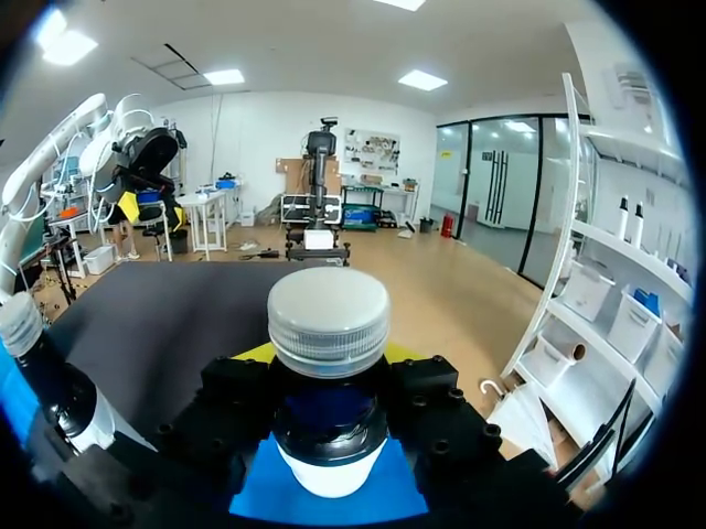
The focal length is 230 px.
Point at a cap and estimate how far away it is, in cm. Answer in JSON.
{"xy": [327, 311], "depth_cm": 7.6}
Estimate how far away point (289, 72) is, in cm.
267.1
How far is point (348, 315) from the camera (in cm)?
7.4
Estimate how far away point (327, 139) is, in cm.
221.1
